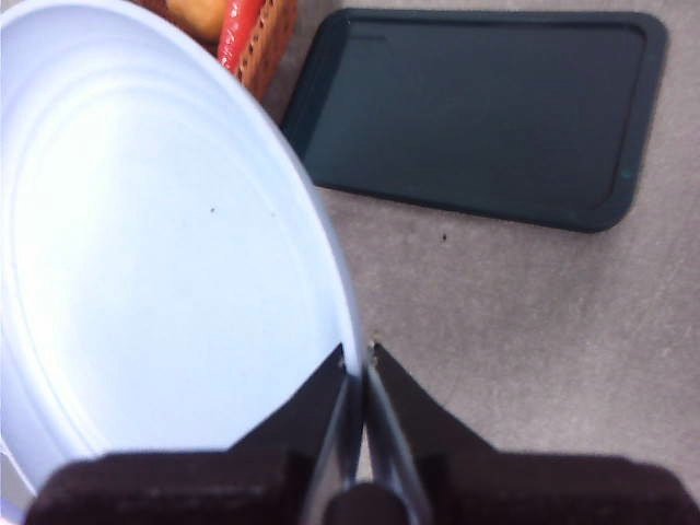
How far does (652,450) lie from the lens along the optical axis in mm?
267

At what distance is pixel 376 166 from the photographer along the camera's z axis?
0.37 metres

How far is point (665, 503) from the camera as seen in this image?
0.05m

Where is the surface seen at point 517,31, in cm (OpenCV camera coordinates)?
(11.9, -17.2, 37.1)

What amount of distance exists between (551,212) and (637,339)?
90mm

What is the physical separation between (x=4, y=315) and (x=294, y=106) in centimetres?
27.6

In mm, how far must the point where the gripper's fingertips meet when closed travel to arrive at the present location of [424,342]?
207

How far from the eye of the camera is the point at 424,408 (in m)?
0.10

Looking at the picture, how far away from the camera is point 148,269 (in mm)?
173

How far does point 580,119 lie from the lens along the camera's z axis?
1.093 feet

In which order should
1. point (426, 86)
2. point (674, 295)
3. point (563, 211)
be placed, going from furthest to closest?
1. point (426, 86)
2. point (563, 211)
3. point (674, 295)

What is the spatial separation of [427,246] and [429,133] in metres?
0.09

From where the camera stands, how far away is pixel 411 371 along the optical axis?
0.32 metres

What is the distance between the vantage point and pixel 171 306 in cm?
17.2

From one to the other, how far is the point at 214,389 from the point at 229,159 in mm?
80

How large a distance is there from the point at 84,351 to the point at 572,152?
30.2 centimetres

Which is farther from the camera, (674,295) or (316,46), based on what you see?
(316,46)

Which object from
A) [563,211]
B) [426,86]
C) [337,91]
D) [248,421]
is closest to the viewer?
[248,421]

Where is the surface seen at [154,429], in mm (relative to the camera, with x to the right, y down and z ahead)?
(-78, 64, 189)

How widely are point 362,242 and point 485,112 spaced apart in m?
0.13

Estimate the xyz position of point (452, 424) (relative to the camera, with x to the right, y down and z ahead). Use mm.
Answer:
(17, 30, 89)

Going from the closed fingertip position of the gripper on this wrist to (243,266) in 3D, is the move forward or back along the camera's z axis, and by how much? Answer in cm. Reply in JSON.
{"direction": "forward", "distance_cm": 3.1}

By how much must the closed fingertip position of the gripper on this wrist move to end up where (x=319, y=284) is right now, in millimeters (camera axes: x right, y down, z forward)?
(-12, -23, 18)

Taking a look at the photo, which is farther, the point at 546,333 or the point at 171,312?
the point at 546,333

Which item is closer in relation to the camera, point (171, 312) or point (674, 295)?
point (171, 312)

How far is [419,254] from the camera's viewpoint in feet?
1.13

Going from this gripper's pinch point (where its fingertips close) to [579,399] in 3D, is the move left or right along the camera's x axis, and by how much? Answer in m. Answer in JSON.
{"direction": "right", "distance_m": 0.126}
